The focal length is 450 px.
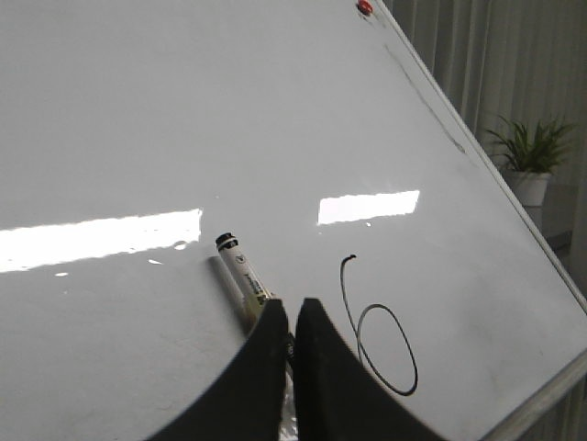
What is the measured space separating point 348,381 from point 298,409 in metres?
0.03

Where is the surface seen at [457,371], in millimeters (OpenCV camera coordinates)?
(138, 144, 387)

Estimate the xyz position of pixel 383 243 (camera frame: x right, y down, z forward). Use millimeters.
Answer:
(85, 39, 428)

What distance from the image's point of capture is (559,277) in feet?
1.96

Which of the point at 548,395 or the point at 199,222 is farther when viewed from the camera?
the point at 548,395

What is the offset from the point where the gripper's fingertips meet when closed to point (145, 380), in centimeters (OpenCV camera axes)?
(-8.3, 6.7, 14.0)

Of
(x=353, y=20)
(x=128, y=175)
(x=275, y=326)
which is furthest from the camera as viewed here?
(x=353, y=20)

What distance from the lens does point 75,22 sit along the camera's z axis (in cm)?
37.6

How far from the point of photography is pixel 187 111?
392 millimetres

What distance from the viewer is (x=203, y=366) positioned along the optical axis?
279 millimetres

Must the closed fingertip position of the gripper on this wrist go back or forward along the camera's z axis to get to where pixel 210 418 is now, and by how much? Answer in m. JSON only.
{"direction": "back", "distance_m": 0.051}

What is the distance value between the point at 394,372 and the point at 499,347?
5.92 inches

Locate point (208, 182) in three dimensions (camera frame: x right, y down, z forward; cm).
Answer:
(-6.8, -1.6, 36.1)

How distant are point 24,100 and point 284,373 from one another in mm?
315

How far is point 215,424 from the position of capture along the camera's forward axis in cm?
6.4

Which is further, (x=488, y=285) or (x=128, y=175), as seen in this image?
(x=488, y=285)

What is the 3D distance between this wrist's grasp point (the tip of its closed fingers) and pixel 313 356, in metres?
0.03

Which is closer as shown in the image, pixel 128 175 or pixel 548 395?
pixel 128 175

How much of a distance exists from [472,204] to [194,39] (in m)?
0.38

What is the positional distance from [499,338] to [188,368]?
1.043ft

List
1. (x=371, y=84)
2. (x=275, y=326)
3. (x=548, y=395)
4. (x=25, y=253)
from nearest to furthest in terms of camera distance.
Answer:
(x=275, y=326)
(x=25, y=253)
(x=548, y=395)
(x=371, y=84)

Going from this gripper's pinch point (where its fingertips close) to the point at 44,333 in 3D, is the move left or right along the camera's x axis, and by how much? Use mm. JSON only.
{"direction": "left", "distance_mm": 133}

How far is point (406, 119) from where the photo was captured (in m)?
0.60

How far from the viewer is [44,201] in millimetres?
283

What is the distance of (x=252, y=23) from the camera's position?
527 millimetres

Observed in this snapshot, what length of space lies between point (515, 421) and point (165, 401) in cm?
31.2

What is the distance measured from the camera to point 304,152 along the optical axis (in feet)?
1.47
